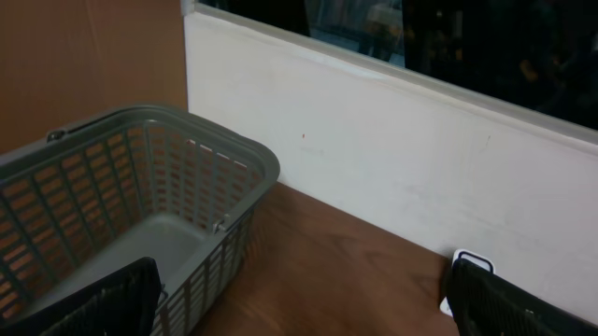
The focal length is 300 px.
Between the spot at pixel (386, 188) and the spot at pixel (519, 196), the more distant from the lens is the spot at pixel (386, 188).
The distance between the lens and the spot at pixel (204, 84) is 77.8 cm.
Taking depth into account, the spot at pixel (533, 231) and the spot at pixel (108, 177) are 82.2 cm apart.
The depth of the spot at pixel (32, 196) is 41.3 cm.
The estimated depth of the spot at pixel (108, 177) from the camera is 51.9 cm.
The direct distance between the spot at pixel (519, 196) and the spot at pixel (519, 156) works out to 9.0 cm.
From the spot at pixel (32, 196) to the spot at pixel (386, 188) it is 64.4 cm.
